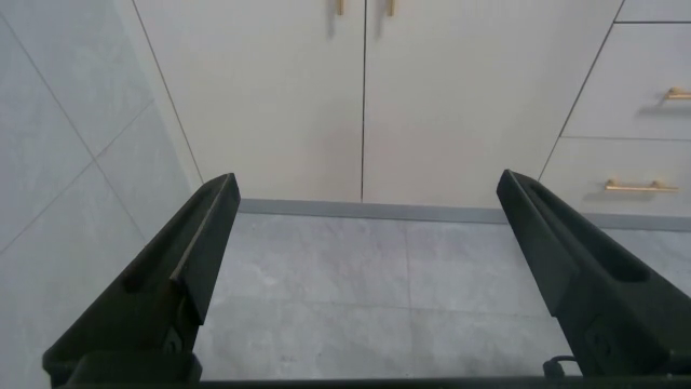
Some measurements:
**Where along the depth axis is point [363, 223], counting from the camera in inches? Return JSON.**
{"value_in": 39.8}

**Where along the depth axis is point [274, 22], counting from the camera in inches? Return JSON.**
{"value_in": 23.7}

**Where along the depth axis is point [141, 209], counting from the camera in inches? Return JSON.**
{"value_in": 27.1}

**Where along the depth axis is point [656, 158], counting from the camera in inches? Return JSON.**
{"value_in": 30.5}

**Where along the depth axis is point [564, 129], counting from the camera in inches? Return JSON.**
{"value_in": 28.6}

